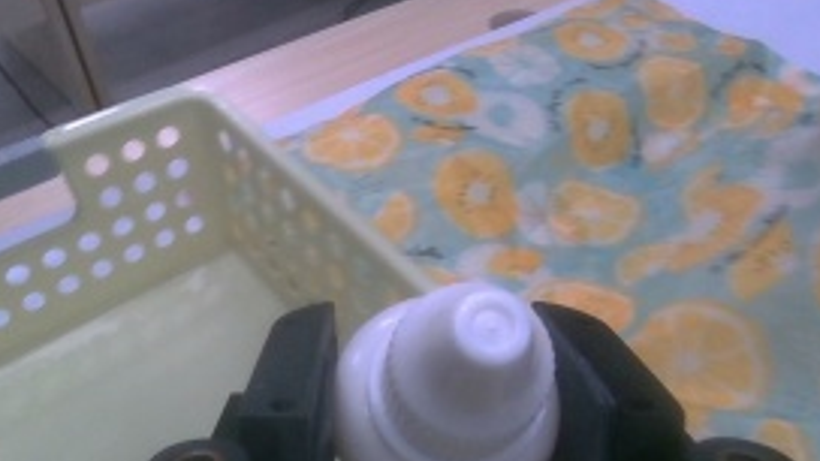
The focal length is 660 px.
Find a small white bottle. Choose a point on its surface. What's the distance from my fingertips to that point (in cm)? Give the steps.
Where the fingertips would meet: at (427, 360), depth: about 11.4 cm
Small white bottle: at (450, 408), depth: about 7.8 cm
Ahead = object depth - fingertip depth = 7.8 - 11.4 = -3.6 cm
Right of the fingertips: about 0.0 cm
Down from the fingertips: about 0.3 cm
Straight-line distance = sqrt(ahead^2 + right^2 + down^2) = sqrt((-3.6)^2 + 0.0^2 + 0.3^2) = 3.6 cm
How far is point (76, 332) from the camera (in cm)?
28.5
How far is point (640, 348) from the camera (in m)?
0.28
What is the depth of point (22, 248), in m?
0.26
